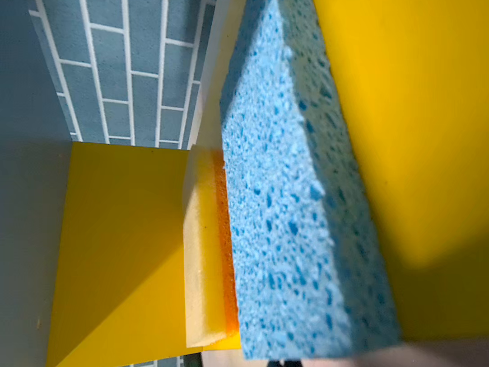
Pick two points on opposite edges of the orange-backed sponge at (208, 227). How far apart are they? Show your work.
Physical size: about 11.1 cm
Endpoints: (206, 148), (212, 342)
Apparent size = sqrt((212 - 206)^2 + (342 - 148)^2) = 194 px
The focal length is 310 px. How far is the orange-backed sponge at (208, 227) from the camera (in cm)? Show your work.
Distance from the camera = focal length * physical size / apparent size = 310 * 11.1 / 194 = 17.7 cm
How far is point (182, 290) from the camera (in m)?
0.279
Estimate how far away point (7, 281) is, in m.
0.178
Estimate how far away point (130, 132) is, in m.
0.533
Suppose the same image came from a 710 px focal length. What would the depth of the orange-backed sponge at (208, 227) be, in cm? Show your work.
Distance from the camera = focal length * physical size / apparent size = 710 * 11.1 / 194 = 40.6 cm
